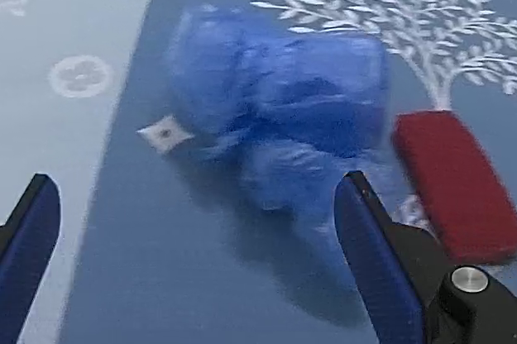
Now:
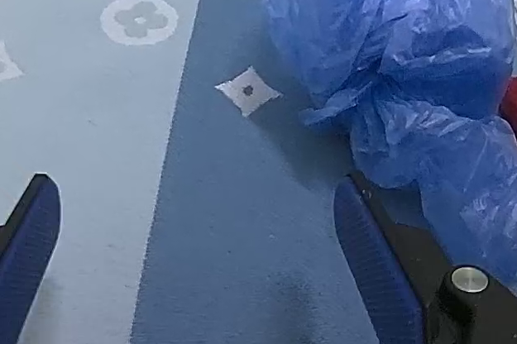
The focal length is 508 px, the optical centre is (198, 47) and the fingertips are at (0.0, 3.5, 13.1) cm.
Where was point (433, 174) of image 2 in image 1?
[305, 198]
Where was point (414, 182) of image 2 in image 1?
[287, 205]
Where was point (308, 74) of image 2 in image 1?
[203, 119]
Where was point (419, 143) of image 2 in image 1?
[291, 173]
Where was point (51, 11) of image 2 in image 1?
[9, 69]
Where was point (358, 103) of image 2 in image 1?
[241, 142]
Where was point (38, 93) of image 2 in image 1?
out of view
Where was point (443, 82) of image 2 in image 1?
[308, 123]
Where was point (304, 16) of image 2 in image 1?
[198, 73]
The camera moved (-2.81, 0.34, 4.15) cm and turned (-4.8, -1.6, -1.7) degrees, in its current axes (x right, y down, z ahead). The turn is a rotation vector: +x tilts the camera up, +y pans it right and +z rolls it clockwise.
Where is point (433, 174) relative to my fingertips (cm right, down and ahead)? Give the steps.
Same point in image 1: (305, 198)
Lens distortion: too large to triangulate
Depth by eye ≈ 12.7 cm
Right of the camera ≈ 6.5 cm
Down from the camera ≈ 3.5 cm
Offset = (right, down, depth) - fingertips = (6.5, 3.5, 12.7) - (0.0, 3.5, 13.1) = (6.5, 0.0, -0.4) cm
Between the fingers? no
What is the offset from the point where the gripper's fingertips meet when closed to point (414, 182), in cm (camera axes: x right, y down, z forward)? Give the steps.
Same point in image 1: (287, 205)
Lens distortion: too large to triangulate
Depth by eye ≈ 13.5 cm
Right of the camera ≈ 6.3 cm
Down from the camera ≈ 4.0 cm
Offset = (right, down, depth) - fingertips = (6.3, 4.0, 13.5) - (0.0, 3.5, 13.1) = (6.3, 0.5, 0.4) cm
Between the fingers? no
